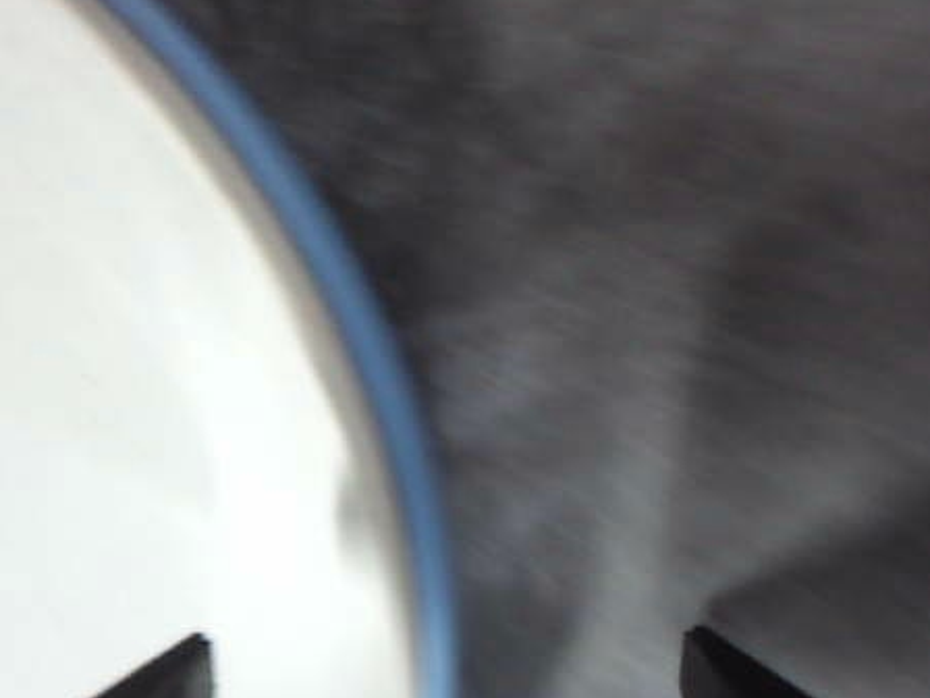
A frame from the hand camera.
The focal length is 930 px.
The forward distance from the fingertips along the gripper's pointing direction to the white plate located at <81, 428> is 0.03 m.
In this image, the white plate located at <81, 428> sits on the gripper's left.
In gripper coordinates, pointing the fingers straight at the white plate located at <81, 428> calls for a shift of 0.06 m to the left and 0.02 m up.
